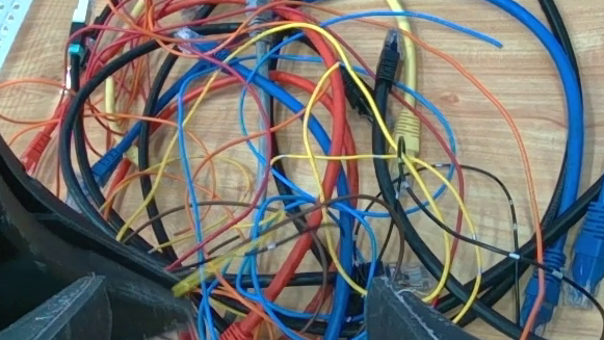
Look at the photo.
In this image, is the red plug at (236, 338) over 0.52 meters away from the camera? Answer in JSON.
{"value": false}

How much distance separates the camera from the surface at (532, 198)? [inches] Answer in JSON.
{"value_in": 12}

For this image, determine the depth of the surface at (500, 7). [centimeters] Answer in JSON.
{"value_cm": 36}

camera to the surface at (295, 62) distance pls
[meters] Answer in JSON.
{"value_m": 0.40}

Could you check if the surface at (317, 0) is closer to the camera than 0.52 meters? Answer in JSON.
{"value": true}

